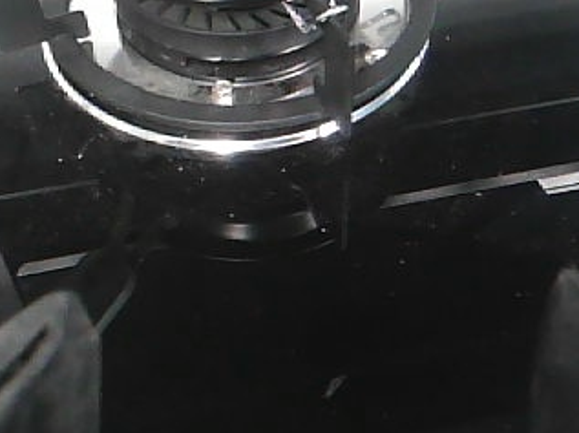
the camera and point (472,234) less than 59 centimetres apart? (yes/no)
Yes
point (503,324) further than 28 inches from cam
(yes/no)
No
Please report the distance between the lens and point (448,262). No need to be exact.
About 33 centimetres
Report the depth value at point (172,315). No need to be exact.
About 32 centimetres
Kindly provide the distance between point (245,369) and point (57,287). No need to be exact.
About 8 centimetres
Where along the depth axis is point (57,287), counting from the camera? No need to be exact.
About 32 centimetres
